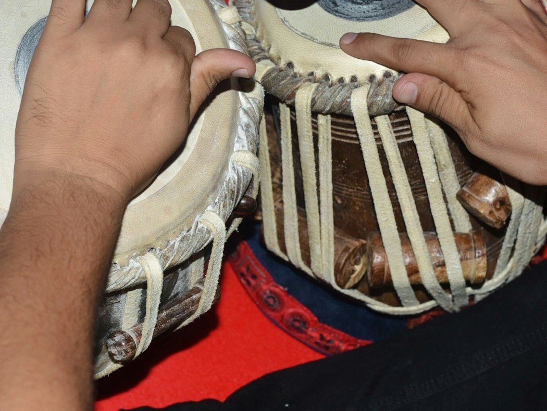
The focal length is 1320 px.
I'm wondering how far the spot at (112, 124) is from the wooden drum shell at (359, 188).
216 millimetres
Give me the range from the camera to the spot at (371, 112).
755 millimetres
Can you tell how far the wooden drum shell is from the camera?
804 millimetres
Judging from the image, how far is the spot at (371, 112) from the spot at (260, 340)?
247 millimetres
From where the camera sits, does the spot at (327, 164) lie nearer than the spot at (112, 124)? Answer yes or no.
no
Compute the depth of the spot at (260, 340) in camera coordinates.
936 millimetres
